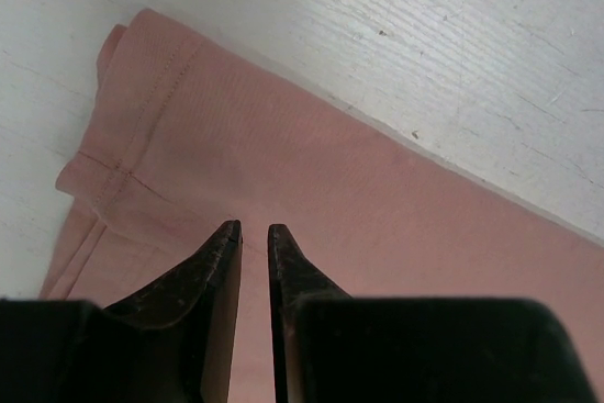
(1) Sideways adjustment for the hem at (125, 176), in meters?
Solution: Left by 0.059 m
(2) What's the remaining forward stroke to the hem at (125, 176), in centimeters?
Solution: Around 4.2 cm
